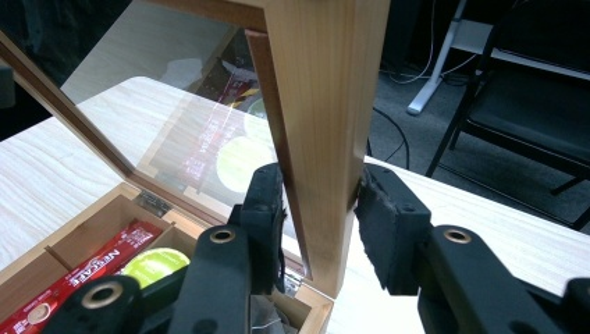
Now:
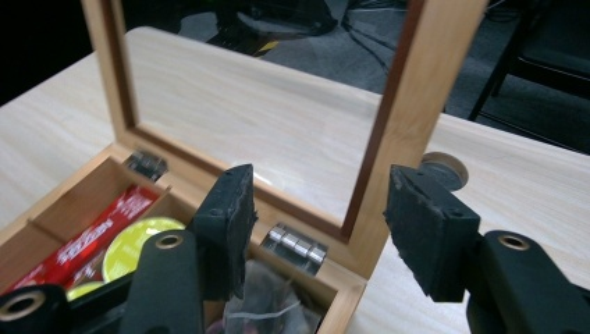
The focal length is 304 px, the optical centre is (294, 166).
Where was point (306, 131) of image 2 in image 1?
hidden
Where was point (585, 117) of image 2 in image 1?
[526, 172]
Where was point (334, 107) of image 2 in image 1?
hidden
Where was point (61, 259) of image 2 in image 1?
[73, 282]
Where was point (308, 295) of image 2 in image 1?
[285, 315]
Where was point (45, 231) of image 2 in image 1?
[57, 259]
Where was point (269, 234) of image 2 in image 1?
hidden
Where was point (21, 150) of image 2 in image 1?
[20, 184]
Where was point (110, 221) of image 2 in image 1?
[116, 251]
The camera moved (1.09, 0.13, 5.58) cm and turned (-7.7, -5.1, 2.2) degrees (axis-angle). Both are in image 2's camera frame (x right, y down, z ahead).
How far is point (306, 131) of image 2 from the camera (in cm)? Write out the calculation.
Same point in image 1: hidden, so can't triangulate
Depth by eye ~ 34.9 cm
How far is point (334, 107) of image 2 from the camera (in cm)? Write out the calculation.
Same point in image 1: hidden, so can't triangulate
Depth by eye ~ 37.0 cm
